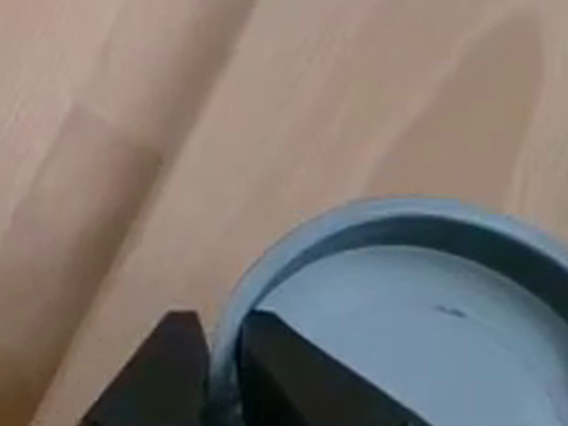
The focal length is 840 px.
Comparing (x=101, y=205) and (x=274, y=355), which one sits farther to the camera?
(x=101, y=205)

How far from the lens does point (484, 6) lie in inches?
8.23

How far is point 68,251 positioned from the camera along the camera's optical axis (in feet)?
0.661

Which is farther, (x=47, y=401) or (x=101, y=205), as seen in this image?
(x=101, y=205)

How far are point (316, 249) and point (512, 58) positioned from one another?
110 mm

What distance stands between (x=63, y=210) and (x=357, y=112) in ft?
0.245

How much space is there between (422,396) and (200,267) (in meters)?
0.062

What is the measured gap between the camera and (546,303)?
0.414 feet

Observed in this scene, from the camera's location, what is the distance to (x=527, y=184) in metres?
0.204

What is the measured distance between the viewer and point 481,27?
0.207 metres

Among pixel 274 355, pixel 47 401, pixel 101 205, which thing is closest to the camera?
pixel 274 355

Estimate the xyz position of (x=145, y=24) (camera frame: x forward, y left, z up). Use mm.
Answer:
(221, 37, 50)

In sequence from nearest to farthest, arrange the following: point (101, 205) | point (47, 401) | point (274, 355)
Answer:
point (274, 355), point (47, 401), point (101, 205)

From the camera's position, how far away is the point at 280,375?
8.7cm

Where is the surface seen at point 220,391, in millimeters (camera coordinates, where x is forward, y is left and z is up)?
(102, 8, -22)

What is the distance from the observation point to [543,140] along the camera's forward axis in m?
0.208

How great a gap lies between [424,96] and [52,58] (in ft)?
0.302

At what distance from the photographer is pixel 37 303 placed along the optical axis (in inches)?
7.71

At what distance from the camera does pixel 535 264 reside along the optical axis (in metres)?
0.124

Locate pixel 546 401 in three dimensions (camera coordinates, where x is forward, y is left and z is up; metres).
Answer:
(0.122, -0.035, -0.026)

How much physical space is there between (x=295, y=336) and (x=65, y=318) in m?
0.114
